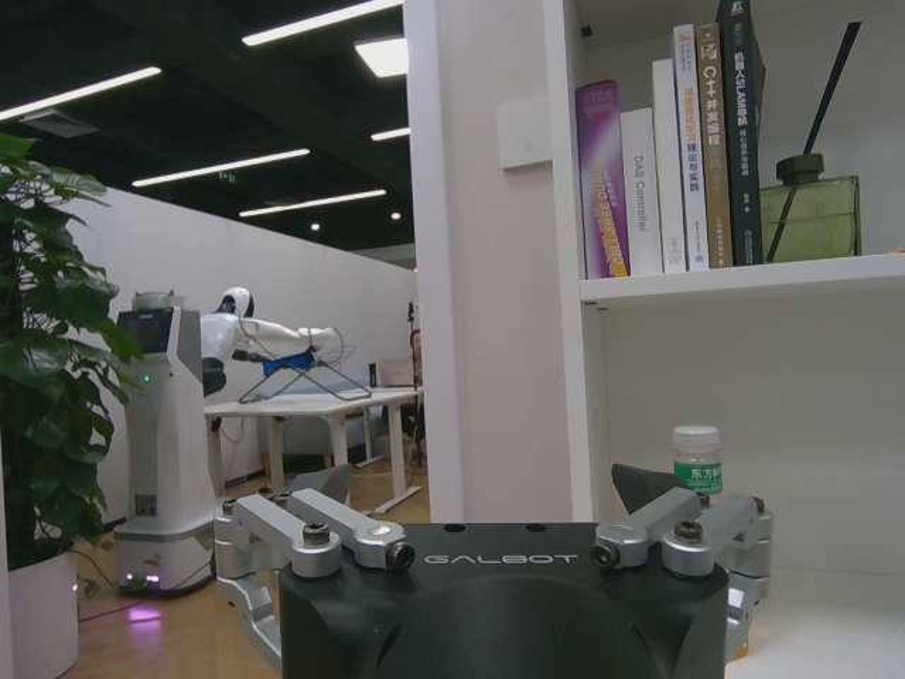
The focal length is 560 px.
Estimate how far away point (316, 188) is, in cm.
710.3
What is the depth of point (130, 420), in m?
2.424
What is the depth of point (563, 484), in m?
0.755
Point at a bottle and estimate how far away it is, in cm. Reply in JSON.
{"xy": [696, 446], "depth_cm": 49.6}
